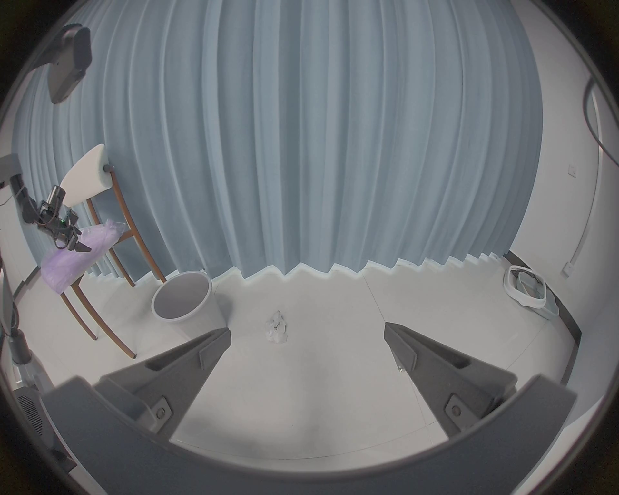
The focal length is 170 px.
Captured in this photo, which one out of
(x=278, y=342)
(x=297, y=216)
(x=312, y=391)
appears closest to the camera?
(x=312, y=391)

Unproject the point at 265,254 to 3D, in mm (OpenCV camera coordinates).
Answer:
(-222, 32, 846)

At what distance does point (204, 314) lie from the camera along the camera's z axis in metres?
0.454

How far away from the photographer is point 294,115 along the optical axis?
48.6 centimetres

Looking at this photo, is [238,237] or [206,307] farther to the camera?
[238,237]

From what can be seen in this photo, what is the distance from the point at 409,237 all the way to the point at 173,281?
1.077 m

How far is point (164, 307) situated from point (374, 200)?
887 millimetres

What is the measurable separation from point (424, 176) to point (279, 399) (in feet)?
3.235

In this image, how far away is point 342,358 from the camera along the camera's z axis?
497mm

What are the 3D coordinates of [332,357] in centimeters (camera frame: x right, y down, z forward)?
(8.0, 37.3, 50.1)

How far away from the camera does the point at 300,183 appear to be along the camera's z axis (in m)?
0.646

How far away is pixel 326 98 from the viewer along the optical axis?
1.454 feet

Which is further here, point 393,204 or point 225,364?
point 393,204

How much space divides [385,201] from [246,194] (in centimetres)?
58.7

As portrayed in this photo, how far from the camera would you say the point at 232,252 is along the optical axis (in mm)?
827

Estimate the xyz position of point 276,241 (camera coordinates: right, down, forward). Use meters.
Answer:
(-0.153, -0.029, 0.773)

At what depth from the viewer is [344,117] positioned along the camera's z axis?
1.551 ft

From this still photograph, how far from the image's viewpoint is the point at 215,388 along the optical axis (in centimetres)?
39.9

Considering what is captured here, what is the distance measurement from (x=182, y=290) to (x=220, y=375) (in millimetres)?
353

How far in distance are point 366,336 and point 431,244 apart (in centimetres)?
62.4

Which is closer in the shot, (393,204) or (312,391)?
(312,391)

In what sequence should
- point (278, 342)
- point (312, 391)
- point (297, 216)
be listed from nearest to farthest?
point (312, 391) → point (278, 342) → point (297, 216)

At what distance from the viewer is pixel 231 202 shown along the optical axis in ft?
1.942
